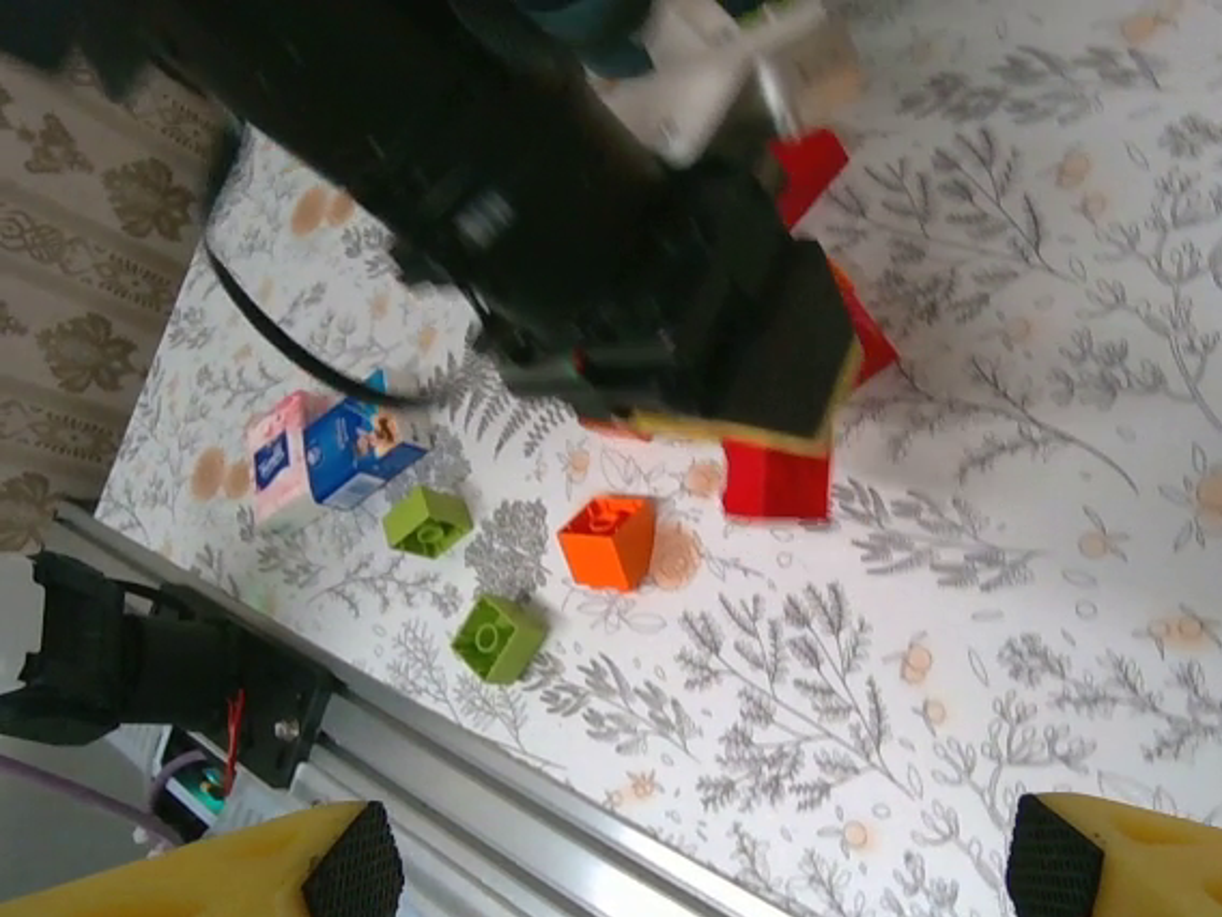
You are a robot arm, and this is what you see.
Looking at the gripper camera image, is the orange brick at 607,539 narrower than 2 cm?
=> No
Someone wants to drag the orange brick at 607,539 to the flat blue-and-pink packet at 334,453. Do they drag it right or left in the picture?
=> left
